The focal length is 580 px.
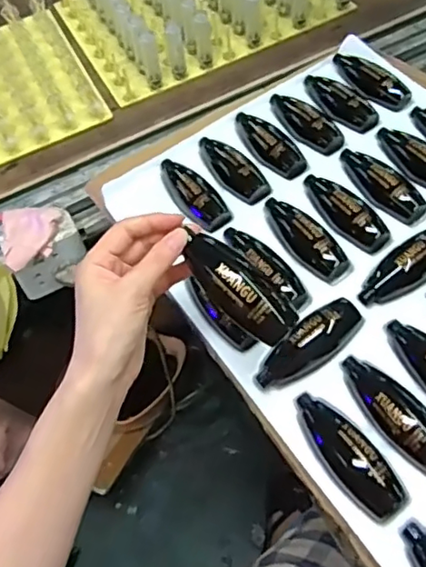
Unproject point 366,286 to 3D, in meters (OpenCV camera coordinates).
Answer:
(0.139, 0.001, 0.522)

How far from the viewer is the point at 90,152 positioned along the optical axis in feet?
2.400

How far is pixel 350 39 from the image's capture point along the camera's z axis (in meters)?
0.663

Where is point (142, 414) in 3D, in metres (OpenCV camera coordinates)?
(-0.141, 0.255, 1.180)

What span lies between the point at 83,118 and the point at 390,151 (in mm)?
399

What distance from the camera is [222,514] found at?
4.082 ft

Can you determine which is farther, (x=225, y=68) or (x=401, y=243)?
(x=225, y=68)

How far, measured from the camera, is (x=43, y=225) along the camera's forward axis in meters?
0.657

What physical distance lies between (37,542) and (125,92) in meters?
0.579

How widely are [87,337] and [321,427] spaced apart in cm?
20.9

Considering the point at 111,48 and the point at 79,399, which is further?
the point at 111,48

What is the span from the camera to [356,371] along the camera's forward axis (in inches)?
19.28

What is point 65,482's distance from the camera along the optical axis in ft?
1.262

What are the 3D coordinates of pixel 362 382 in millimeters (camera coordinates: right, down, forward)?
(124, 79, 487)

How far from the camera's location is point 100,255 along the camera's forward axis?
40.2 centimetres

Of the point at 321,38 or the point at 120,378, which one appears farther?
the point at 321,38

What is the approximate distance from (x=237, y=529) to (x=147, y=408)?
0.306 m

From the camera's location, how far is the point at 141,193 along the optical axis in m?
0.604

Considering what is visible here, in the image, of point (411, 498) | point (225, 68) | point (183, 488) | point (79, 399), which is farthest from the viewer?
point (183, 488)

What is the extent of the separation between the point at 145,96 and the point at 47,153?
155 millimetres

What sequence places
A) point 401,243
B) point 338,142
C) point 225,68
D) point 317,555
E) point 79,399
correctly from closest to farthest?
1. point 79,399
2. point 401,243
3. point 338,142
4. point 317,555
5. point 225,68

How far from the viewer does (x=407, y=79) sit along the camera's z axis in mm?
635

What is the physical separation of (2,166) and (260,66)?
37.5cm
